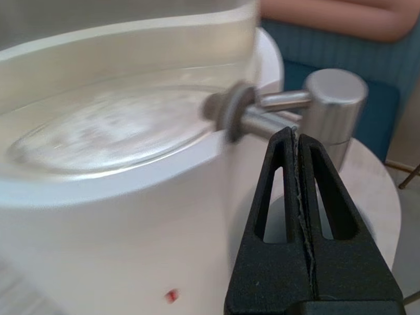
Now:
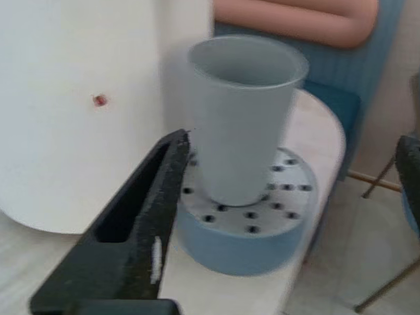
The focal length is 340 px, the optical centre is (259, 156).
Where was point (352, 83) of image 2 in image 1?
[391, 76]
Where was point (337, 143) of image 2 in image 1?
[395, 204]
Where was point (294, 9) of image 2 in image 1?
[330, 1]
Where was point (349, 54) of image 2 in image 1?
[390, 47]
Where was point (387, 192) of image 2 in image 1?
out of view
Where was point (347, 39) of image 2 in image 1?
[388, 32]
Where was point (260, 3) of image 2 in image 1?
out of view
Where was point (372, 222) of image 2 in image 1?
[409, 215]
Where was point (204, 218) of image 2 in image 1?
out of view
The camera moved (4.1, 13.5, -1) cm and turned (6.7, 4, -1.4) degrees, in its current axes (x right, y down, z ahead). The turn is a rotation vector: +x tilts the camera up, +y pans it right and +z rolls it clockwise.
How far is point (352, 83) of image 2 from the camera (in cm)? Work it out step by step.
In image 1: (391, 76)
Lens distortion: small
Corrected for the turn = (391, 76) rotated by (-6.7, -4, 1.4) degrees = (363, 121)
Parallax in y = 121 − 83 = 38 px
Pixels from centre = 121 − 156 = -35 px
Depth = (focal length × move down − pixels from centre × move ahead) ÷ parallax = (340 × 13.5 − (-35) × (-1)) ÷ 38 = (4590 − 35) ÷ 38 = 4555 ÷ 38 = 119.9 cm
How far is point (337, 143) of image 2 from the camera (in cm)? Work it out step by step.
In image 1: (395, 204)
Lens distortion: small
Corrected for the turn = (395, 204) rotated by (-6.7, -4, 1.4) degrees = (369, 247)
Parallax in y = 247 − 143 = 104 px
Pixels from centre = 247 − 156 = 91 px
Depth = (focal length × move down − pixels from centre × move ahead) ÷ parallax = (340 × 13.5 − 91 × (-1)) ÷ 104 = (4590 − (-91)) ÷ 104 = 4681 ÷ 104 = 45.0 cm
